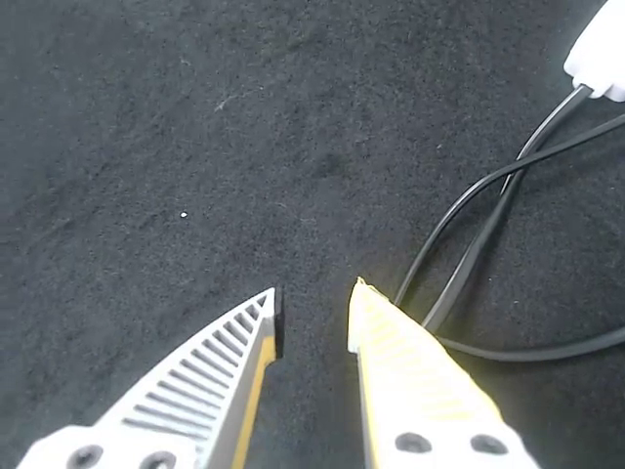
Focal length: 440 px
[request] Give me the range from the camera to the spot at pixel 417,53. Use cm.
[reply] 18.7cm
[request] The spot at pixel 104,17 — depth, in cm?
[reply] 21.2cm
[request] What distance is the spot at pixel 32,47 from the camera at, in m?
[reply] 0.211m
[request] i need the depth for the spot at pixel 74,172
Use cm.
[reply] 18.7cm
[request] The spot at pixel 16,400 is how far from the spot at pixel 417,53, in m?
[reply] 0.205m
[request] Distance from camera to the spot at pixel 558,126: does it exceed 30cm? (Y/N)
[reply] N
